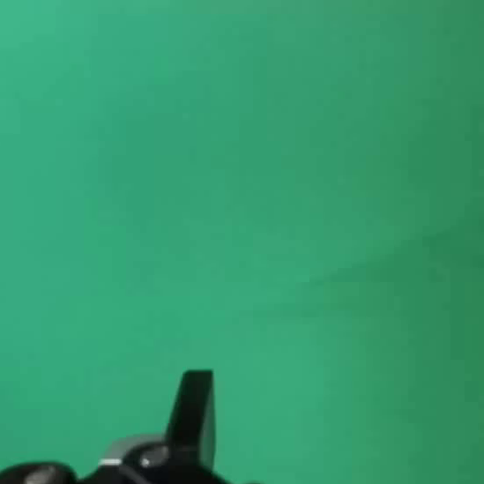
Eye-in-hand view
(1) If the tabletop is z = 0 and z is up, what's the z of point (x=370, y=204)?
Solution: 0.0 cm
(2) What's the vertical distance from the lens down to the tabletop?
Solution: 58.4 cm
